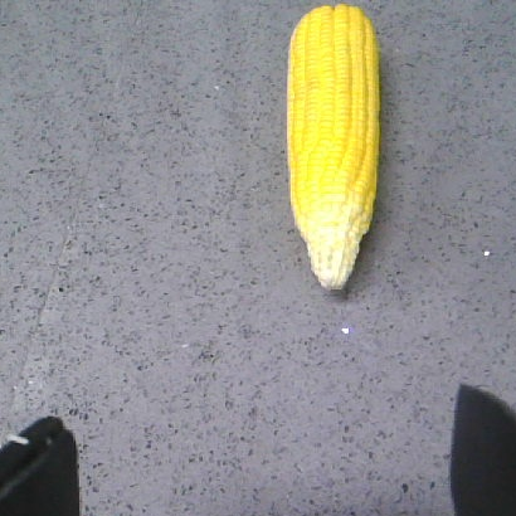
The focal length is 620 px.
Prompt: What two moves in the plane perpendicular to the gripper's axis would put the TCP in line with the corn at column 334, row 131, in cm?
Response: Right 3.4 cm, up 3.6 cm.

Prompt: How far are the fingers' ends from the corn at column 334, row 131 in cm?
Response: Around 22.1 cm.

